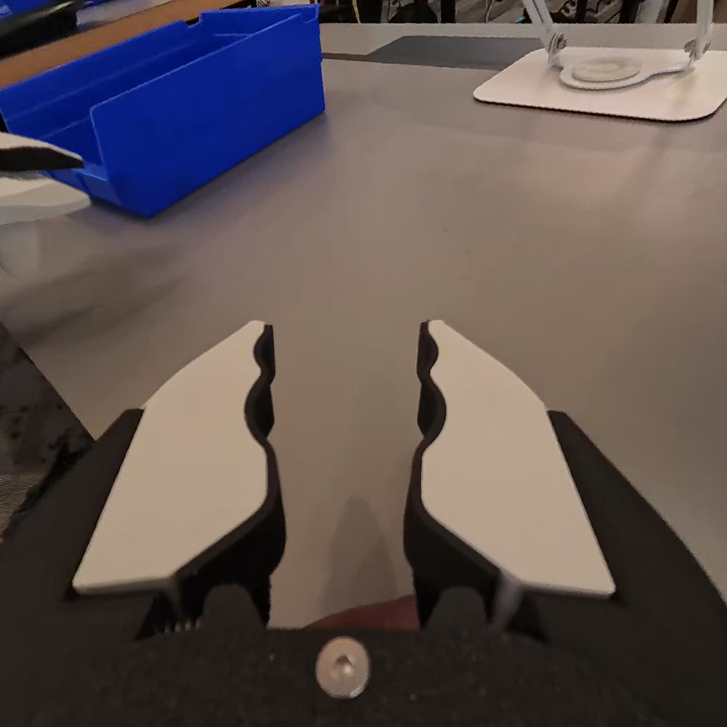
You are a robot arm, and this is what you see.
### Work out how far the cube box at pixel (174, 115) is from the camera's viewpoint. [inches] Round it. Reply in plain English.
The cube box at pixel (174, 115) has a depth from the camera of 15 inches.

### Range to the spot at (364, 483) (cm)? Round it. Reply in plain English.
From the viewpoint of this photo, the spot at (364, 483) is 21 centimeters away.

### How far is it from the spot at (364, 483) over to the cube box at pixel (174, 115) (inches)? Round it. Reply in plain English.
The distance from the spot at (364, 483) to the cube box at pixel (174, 115) is 15 inches.

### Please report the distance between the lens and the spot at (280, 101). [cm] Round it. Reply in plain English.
The spot at (280, 101) sits 48 centimeters from the camera.

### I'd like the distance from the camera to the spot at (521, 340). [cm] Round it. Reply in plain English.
Looking through the camera, the spot at (521, 340) is about 25 centimeters away.

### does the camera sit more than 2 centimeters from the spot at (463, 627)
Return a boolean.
true

